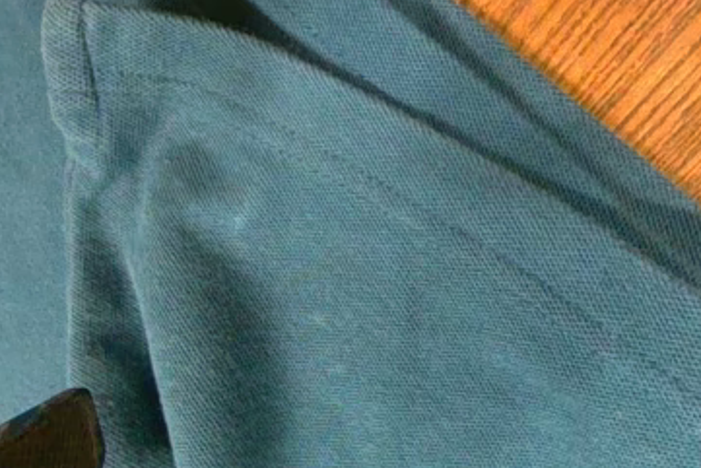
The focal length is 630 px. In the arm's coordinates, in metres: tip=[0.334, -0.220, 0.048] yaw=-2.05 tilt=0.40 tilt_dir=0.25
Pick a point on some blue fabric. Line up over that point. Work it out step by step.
Blue fabric: pixel (416, 313)
Where the gripper would land: (483, 309)
Error right in the picture ~ -0.016 m
Error up in the picture ~ -0.002 m
Picture right, in the arm's axes = (cos(yaw), sin(yaw)) = (cos(-2.05), sin(-2.05)) = (-0.461, -0.887)
Picture up, in the arm's axes = (-sin(yaw), cos(yaw)) = (0.887, -0.461)
Move = error right * picture right + error up * picture up = -0.016 * (-0.461, -0.887) + (-0.002) * (0.887, -0.461) = (0.006, 0.015) m
New position = tip + move = (0.334, -0.220) + (0.006, 0.015) = (0.340, -0.205) m
Distance to move = sqrt(0.006**2 + 0.015**2) = 0.016 m
Lined up to begin with (within 0.02 m)? 0.016 < 0.02, so yes
